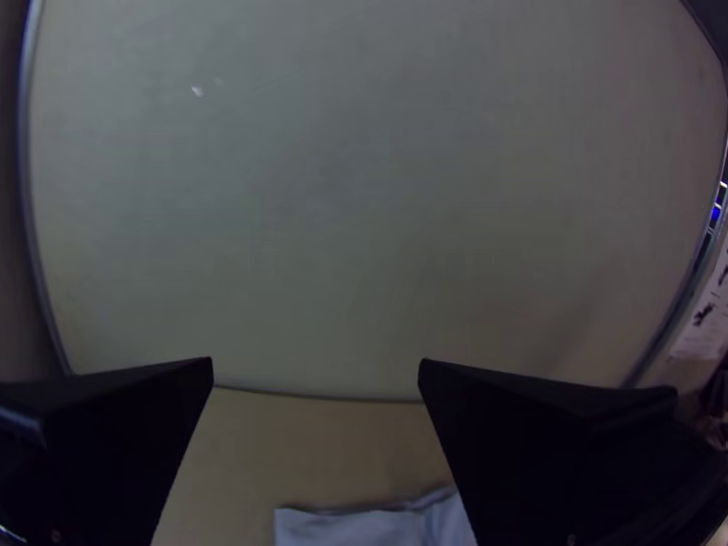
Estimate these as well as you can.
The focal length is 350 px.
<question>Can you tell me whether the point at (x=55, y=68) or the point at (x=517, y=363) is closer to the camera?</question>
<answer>The point at (x=55, y=68).</answer>
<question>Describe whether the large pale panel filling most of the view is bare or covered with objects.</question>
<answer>The panel is mostly bare, with only a few faint marks.</answer>
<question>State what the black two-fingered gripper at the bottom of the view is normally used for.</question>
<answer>Grasping and holding objects</answer>
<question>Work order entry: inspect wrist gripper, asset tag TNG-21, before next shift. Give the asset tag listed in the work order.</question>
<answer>The asset tag is TNG-21.</answer>
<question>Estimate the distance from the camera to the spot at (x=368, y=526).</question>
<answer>393 millimeters.</answer>
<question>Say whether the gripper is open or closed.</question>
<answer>The gripper is open.</answer>
